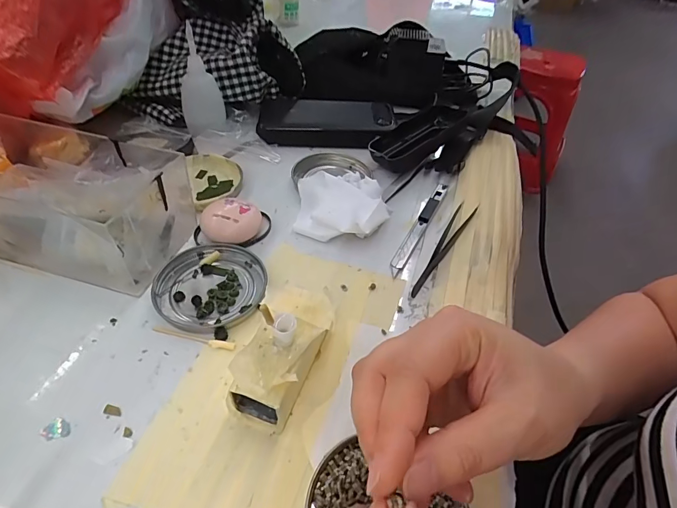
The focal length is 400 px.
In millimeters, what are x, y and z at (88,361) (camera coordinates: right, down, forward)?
(-159, 68, 256)

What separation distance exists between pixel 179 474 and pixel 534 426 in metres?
0.177

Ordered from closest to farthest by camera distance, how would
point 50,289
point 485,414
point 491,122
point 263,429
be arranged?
point 485,414
point 263,429
point 50,289
point 491,122

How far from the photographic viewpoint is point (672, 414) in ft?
0.700

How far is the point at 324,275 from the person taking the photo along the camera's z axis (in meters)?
0.317

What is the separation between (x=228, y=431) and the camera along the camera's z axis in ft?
0.752

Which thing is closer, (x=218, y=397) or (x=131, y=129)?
(x=218, y=397)

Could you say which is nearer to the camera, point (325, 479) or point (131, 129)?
point (325, 479)

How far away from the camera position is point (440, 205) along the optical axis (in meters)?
0.382

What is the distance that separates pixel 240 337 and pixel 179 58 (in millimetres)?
353

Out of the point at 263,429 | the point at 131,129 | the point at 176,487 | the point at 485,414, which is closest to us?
the point at 485,414

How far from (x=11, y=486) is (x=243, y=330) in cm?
13.9

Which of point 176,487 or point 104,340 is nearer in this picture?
point 176,487

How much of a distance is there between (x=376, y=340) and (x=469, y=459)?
0.132m

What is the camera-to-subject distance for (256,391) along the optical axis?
210 mm

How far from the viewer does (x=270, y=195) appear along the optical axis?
0.383 m

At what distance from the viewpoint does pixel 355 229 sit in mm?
328

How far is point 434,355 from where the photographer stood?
6.46 inches

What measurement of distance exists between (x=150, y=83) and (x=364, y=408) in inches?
17.45

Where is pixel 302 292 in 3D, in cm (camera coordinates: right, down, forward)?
(-2.4, 2.5, 26.3)

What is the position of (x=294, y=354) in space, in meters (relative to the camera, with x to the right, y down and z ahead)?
(-0.025, 0.057, 0.229)

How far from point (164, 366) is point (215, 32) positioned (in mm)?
394

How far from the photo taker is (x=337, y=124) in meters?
0.441
